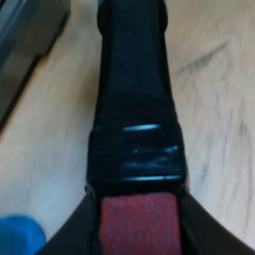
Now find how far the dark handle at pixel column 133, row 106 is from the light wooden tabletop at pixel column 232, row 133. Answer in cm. Just about 22.0 centimeters.
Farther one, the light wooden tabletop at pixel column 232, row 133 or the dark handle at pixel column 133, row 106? The light wooden tabletop sits farther back.
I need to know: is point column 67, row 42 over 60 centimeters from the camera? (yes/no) no
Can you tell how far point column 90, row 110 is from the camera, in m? Looks like 0.309 meters.
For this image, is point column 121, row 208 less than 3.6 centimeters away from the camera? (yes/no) no
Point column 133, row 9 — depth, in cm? Close to 11.7 centimeters.
